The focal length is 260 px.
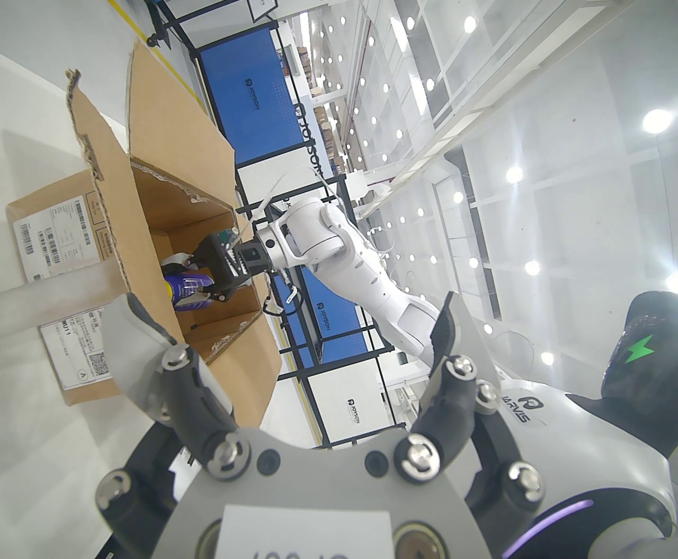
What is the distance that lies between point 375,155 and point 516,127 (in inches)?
141.53

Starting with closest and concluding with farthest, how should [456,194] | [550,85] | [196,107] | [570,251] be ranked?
[196,107] → [550,85] → [570,251] → [456,194]

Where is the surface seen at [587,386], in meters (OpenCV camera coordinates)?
(3.203, 1.239, 2.841)

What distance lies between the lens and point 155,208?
40.6cm

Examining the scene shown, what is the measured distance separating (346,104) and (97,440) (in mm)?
6814

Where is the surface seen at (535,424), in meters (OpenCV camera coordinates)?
(0.314, 0.208, 0.355)

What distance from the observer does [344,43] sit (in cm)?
445.0

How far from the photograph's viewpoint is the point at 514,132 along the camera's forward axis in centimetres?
286.9

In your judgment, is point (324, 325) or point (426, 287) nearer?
point (324, 325)

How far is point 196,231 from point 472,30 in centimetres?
427.9

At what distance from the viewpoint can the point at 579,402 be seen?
0.393 m

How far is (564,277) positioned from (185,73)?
192.35 inches

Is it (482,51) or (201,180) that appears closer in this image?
(201,180)

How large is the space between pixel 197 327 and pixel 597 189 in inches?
134.36

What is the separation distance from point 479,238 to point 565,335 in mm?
1847

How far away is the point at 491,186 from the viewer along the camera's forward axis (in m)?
3.518

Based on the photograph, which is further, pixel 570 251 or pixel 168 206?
pixel 570 251

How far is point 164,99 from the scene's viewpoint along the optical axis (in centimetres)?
28.8

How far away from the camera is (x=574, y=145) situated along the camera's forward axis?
224.9 cm

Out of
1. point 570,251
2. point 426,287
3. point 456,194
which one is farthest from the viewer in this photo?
point 426,287

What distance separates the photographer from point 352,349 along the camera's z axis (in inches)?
135.32

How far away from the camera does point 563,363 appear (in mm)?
3126

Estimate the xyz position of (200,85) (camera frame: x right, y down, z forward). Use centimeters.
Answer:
(-154.1, -247.6, 301.8)
